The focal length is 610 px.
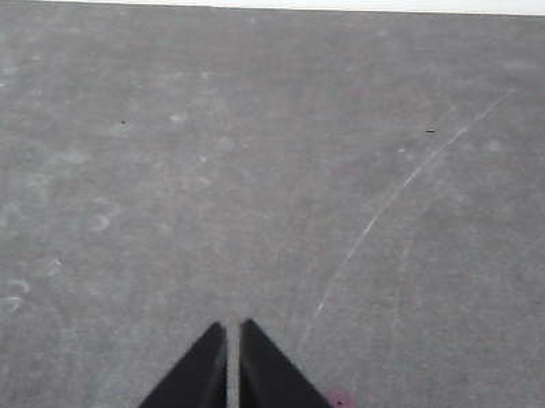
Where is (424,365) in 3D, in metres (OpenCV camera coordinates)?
(0.066, 0.071, 0.278)

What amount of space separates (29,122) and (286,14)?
34.6cm

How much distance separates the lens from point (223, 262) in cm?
32.6

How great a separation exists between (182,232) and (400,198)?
0.138m

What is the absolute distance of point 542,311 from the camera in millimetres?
312

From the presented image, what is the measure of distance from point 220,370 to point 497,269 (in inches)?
10.51

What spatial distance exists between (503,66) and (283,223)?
33.6cm

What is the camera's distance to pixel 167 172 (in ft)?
1.297

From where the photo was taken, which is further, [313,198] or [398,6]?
[398,6]

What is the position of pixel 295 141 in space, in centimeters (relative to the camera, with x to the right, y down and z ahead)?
(1.7, -4.5, 44.2)

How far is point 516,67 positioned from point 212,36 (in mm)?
289

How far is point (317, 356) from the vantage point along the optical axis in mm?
277

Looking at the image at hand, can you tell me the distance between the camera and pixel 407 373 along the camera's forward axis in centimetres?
27.3

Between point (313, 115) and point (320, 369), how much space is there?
0.253 meters

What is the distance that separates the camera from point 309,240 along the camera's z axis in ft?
1.134

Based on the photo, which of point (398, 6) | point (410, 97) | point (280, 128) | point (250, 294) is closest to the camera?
point (250, 294)

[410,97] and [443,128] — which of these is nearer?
[443,128]

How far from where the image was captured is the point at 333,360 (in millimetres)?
275

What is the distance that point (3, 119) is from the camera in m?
0.442

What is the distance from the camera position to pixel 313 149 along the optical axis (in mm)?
434

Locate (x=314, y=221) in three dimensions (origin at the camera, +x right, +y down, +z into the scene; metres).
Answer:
(0.025, 0.010, 0.361)

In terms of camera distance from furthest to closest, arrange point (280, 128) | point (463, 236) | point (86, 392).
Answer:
1. point (280, 128)
2. point (463, 236)
3. point (86, 392)
